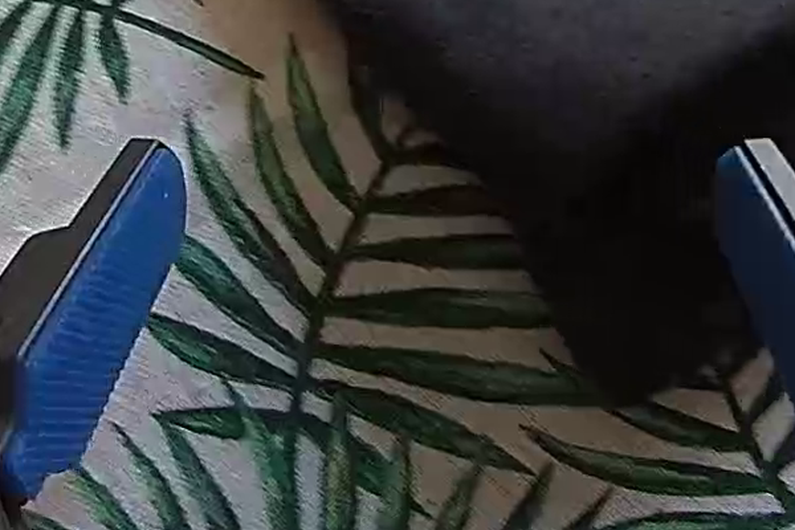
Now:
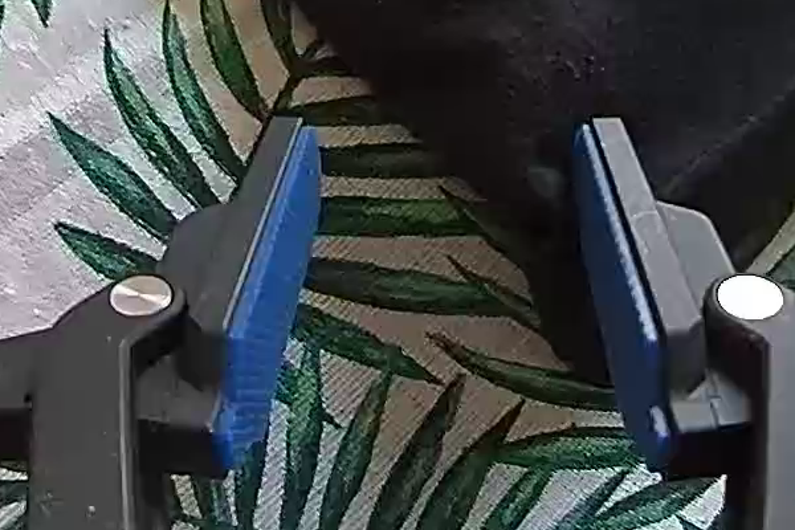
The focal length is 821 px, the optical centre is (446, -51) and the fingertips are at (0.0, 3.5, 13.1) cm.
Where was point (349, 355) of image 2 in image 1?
[439, 446]
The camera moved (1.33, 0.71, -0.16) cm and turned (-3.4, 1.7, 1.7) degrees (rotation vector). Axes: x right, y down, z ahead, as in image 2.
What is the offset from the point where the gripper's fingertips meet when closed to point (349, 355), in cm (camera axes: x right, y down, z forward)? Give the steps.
In image 1: (439, 446)
Lens distortion: too large to triangulate
Depth ≈ 11.7 cm
Right of the camera ≈ -1.5 cm
Down from the camera ≈ 6.4 cm
Offset = (right, down, depth) - fingertips = (-1.5, 6.4, 11.7) - (0.0, 3.5, 13.1) = (-1.5, 2.9, -1.4) cm
If I closed now, would that point be between the fingertips? no
